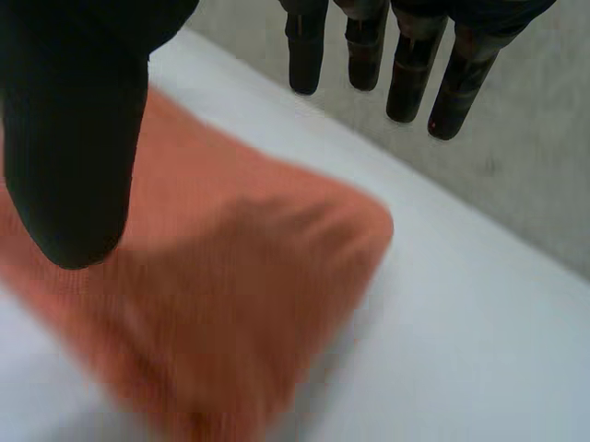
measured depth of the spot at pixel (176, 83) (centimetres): 58
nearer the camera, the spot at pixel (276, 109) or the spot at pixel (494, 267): spot at pixel (494, 267)
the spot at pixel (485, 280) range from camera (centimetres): 43
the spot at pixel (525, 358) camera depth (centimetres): 34
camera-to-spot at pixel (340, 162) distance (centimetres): 56
